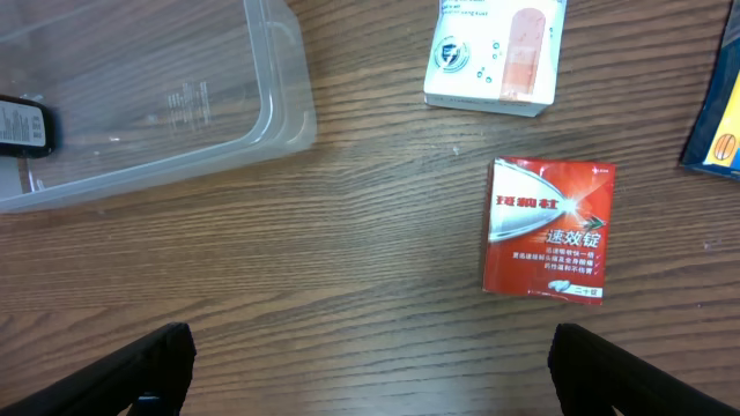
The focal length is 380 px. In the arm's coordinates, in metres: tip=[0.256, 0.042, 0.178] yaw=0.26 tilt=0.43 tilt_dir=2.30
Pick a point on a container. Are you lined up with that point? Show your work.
Container: at (168, 79)
Where the gripper would land: (419, 240)
Gap right in the image ≈ -0.216 m
Gap up in the image ≈ 0.133 m
Image right, in the arm's axes = (cos(yaw), sin(yaw)) = (cos(0.26), sin(0.26)) = (0.966, 0.257)
Image up, in the arm's axes = (-sin(yaw), cos(yaw)) = (-0.257, 0.966)
Move = gap right × image right + gap up × image up = -0.216 × (0.966, 0.257) + 0.133 × (-0.257, 0.966) = (-0.243, 0.073) m
Goal = tip + move = (0.256, 0.042) + (-0.243, 0.073) = (0.013, 0.115) m
Length of the move = √((-0.243)² + 0.073²) = 0.254 m
Lined up (within 0.02 m)? 0.254 ≥ 0.02, so no
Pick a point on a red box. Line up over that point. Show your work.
Red box: at (548, 209)
Where the gripper would land: (419, 240)
Gap right in the image ≈ 0.080 m
Gap up in the image ≈ 0.026 m
Image right, in the arm's axes = (cos(yaw), sin(yaw)) = (cos(0.26), sin(0.26)) = (0.966, 0.257)
Image up, in the arm's axes = (-sin(yaw), cos(yaw)) = (-0.257, 0.966)
Move = gap right × image right + gap up × image up = 0.080 × (0.966, 0.257) + 0.026 × (-0.257, 0.966) = (0.071, 0.046) m
Goal = tip + move = (0.256, 0.042) + (0.071, 0.046) = (0.327, 0.088) m
Length of the move = √(0.071² + 0.046²) = 0.085 m
Already lined up (within 0.02 m)? 0.085 ≥ 0.02, so no
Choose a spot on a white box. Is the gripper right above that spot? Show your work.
White box: at (491, 69)
Where the gripper would land: (419, 240)
Gap right in the image ≈ 0.046 m
Gap up in the image ≈ 0.111 m
Image right, in the arm's axes = (cos(yaw), sin(yaw)) = (cos(0.26), sin(0.26)) = (0.966, 0.257)
Image up, in the arm's axes = (-sin(yaw), cos(yaw)) = (-0.257, 0.966)
Move = gap right × image right + gap up × image up = 0.046 × (0.966, 0.257) + 0.111 × (-0.257, 0.966) = (0.016, 0.119) m
Goal = tip + move = (0.256, 0.042) + (0.016, 0.119) = (0.272, 0.161) m
Length of the move = √(0.016² + 0.119²) = 0.120 m
Lined up (within 0.02 m)? 0.120 ≥ 0.02, so no
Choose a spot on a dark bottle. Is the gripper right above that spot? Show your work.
Dark bottle: at (27, 119)
Where the gripper would land: (419, 240)
Gap right in the image ≈ -0.340 m
Gap up in the image ≈ 0.099 m
Image right, in the arm's axes = (cos(yaw), sin(yaw)) = (cos(0.26), sin(0.26)) = (0.966, 0.257)
Image up, in the arm's axes = (-sin(yaw), cos(yaw)) = (-0.257, 0.966)
Move = gap right × image right + gap up × image up = -0.340 × (0.966, 0.257) + 0.099 × (-0.257, 0.966) = (-0.354, 0.008) m
Goal = tip + move = (0.256, 0.042) + (-0.354, 0.008) = (-0.098, 0.050) m
Length of the move = √((-0.354)² + 0.008²) = 0.354 m
Lined up (within 0.02 m)? 0.354 ≥ 0.02, so no
